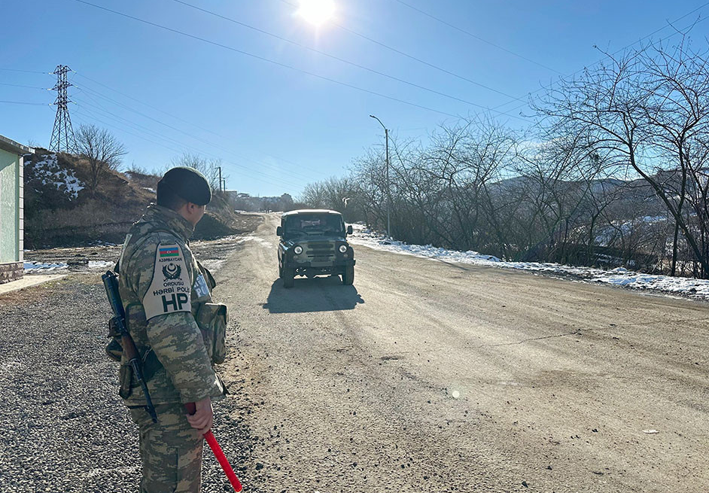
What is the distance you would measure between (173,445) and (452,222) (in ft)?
84.8

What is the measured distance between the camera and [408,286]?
38.6ft

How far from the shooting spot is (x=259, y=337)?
688cm

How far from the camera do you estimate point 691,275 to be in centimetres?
1297

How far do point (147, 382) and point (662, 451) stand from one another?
3.50m

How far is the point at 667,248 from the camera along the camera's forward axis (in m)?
15.4

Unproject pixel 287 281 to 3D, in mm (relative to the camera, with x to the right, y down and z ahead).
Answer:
(-1670, 888, 11483)

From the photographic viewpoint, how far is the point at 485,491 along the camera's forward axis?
2.85m

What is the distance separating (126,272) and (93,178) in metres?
42.2

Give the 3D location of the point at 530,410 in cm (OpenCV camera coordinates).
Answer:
(156, 145, 405)

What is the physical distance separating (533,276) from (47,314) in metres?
12.0

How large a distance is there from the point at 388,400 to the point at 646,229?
594 inches

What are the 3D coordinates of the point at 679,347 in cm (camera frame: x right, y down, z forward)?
(414, 128, 582)

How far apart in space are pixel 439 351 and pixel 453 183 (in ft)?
68.2

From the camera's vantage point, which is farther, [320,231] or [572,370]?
[320,231]

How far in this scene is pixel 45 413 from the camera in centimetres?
413

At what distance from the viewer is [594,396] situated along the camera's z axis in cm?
434

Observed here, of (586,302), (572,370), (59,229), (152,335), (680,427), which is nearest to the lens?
(152,335)

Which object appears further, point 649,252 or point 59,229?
point 59,229

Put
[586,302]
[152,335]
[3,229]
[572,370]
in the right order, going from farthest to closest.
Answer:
[3,229] > [586,302] > [572,370] > [152,335]

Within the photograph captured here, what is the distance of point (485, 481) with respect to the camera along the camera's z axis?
2.97m

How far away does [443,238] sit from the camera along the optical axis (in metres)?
27.6
